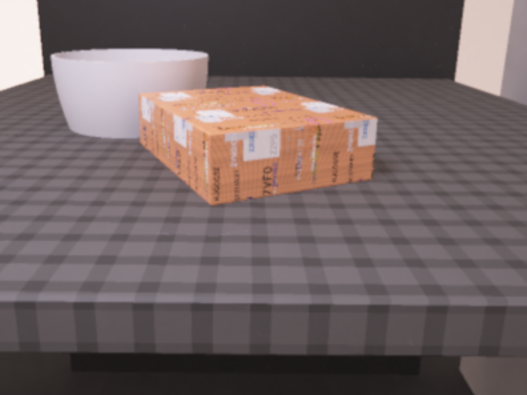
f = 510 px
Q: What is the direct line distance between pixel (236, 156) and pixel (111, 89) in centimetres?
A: about 20.3 centimetres
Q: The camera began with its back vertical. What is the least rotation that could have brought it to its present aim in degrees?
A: about 21 deg
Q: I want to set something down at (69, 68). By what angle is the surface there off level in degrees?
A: about 88 deg
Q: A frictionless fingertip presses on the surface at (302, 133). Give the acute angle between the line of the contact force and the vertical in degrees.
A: about 90 deg
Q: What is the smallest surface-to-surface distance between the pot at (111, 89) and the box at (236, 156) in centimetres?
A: about 1.2 centimetres
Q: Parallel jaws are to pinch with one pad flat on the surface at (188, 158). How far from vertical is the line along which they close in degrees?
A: about 90 deg
